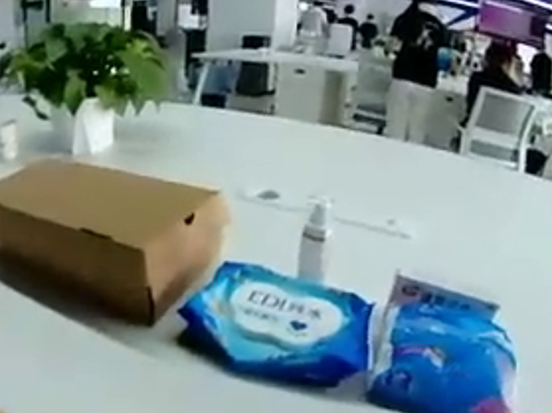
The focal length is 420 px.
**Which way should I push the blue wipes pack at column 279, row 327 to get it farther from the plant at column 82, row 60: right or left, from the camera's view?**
right

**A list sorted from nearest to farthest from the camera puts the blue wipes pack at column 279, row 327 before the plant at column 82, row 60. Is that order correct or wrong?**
correct

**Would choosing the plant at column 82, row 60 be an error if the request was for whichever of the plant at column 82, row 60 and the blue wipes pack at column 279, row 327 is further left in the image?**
no

